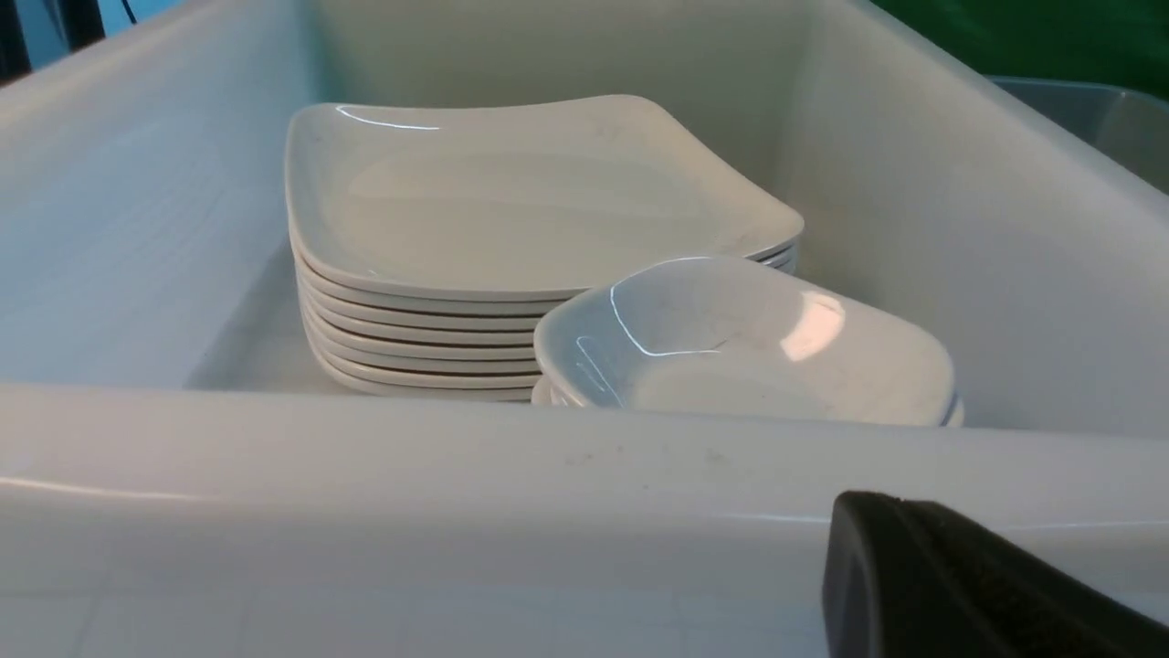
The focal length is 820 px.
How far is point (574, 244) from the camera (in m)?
0.414
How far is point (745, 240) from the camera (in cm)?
40.7
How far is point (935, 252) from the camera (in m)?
0.380
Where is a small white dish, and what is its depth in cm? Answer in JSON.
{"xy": [716, 336], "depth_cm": 31.8}
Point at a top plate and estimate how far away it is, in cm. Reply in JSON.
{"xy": [500, 204], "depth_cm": 45.0}
